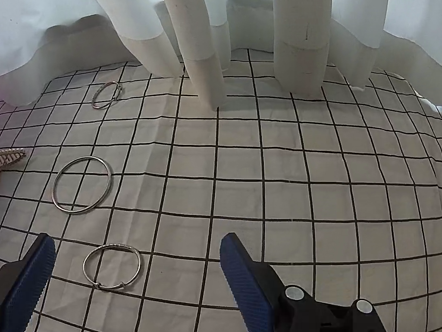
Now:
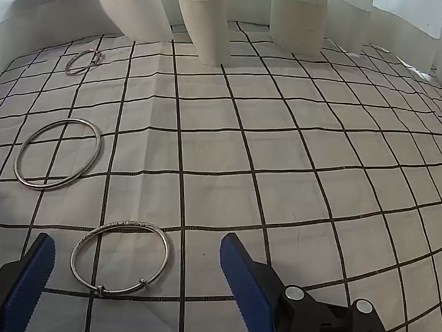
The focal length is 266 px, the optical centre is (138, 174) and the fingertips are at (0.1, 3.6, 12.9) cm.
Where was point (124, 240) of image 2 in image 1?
[116, 254]
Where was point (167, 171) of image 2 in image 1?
[151, 211]
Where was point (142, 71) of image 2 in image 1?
[150, 113]
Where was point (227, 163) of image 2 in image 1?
[194, 208]
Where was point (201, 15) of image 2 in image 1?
[196, 70]
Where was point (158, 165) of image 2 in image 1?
[145, 205]
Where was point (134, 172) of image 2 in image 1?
[129, 209]
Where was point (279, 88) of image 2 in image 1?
[261, 136]
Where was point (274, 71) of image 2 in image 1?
[264, 114]
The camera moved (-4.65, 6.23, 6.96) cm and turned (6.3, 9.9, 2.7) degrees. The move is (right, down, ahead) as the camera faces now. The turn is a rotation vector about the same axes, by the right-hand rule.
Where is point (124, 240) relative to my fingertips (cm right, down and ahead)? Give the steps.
Match in image 1: (116, 254)
Lens distortion: small
Corrected for the turn = (116, 254) rotated by (-6.3, -9.9, -2.7) degrees = (71, 292)
Disparity in x = 71 − 124 = -53 px
Pixels from centre = 71 − 138 = -67 px
Depth = (focal length × move right − pixels from centre × move ahead) ÷ disparity = (266 × (-4.65) − (-67) × 6.96) ÷ (-53) = (-1236.9 − (-466.32)) ÷ (-53) = -770.58 ÷ (-53) = 14.5 cm
Right of the camera = (x − centre x) × depth ÷ focal length = (124 − 138) × 14.5 ÷ 266 = -0.8 cm
Down from the camera = (y − centre y) × depth ÷ focal length = (240 − 174) × 14.5 ÷ 266 = 3.6 cm
Offset = (right, down, depth) − fingertips = (-0.8, 3.6, 14.5) − (0.1, 3.6, 12.9) = (-0.9, 0.0, 1.6) cm
Between the fingers? no
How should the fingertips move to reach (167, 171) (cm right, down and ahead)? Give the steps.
Match in image 1: (151, 211)
Lens distortion: small
Corrected for the turn = (151, 211) rotated by (-6.3, -9.9, -2.7) degrees = (107, 242)
Disparity in y = 242 − 171 = 71 px
Pixels from centre = 242 − 174 = 68 px
Depth = (focal length × move down − pixels from centre × move ahead) ÷ disparity = (266 × 6.23 − 68 × 6.96) ÷ 71 = (1657.18 − 473.28) ÷ 71 = 1183.9 ÷ 71 = 16.7 cm
Right of the camera = (x − centre x) × depth ÷ focal length = (167 − 138) × 16.7 ÷ 266 = 1.8 cm
Down from the camera = (y − centre y) × depth ÷ focal length = (171 − 174) × 16.7 ÷ 266 = -0.2 cm
Offset = (right, down, depth) − fingertips = (1.8, -0.2, 16.7) − (0.1, 3.6, 12.9) = (1.7, -3.8, 3.8) cm
Between the fingers? no
